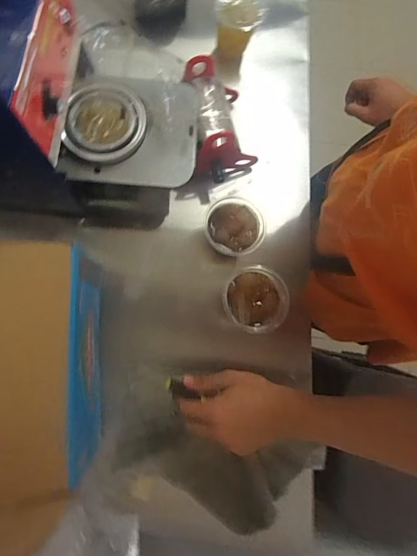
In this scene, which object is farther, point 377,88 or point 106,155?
point 377,88

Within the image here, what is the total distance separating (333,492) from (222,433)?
2.060ft

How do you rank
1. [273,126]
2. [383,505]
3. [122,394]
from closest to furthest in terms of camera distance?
[122,394]
[273,126]
[383,505]

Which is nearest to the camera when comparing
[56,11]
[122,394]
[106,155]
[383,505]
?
[56,11]

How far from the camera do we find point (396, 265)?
1.313 ft

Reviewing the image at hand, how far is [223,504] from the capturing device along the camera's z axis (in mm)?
556

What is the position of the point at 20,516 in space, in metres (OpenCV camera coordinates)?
(-0.177, 0.209, 0.358)

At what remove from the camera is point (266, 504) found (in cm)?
56.2

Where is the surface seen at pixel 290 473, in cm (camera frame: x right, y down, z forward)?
(10.5, 25.8, 59.3)

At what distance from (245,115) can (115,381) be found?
56.2 centimetres

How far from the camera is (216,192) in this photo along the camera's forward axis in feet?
2.066

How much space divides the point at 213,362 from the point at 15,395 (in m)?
0.370

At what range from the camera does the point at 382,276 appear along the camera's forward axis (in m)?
0.432

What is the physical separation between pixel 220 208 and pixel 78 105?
0.259 metres

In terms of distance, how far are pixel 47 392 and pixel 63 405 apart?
0.025 m

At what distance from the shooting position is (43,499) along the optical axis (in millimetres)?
377

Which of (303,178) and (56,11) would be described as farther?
(303,178)

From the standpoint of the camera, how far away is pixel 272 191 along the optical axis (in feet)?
2.560

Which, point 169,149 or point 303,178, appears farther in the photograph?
point 303,178

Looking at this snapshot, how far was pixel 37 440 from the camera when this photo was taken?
0.407m

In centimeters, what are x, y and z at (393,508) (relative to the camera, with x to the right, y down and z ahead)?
(36.7, 45.1, 92.5)

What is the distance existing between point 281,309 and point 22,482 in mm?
354

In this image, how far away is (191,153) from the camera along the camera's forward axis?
0.486 meters
